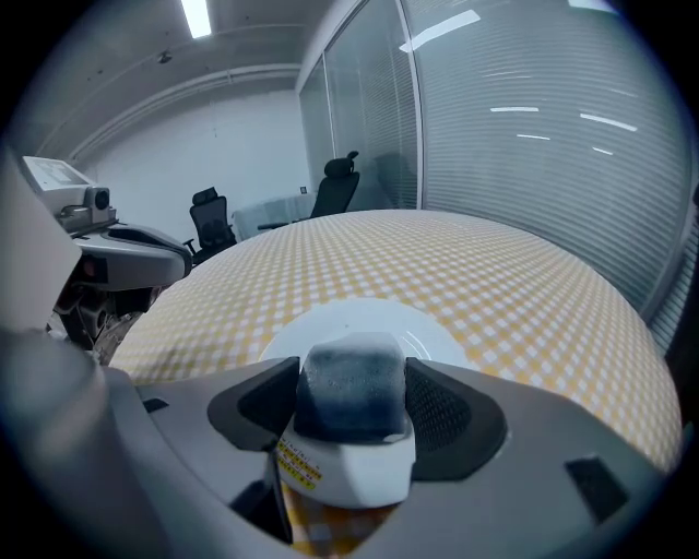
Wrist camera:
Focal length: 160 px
the surface at x=293, y=245 distance to camera:
372 mm
measured depth of the surface at x=450, y=207:
678 mm
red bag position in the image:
Not in the image
pixel of the plate:
x=355, y=324
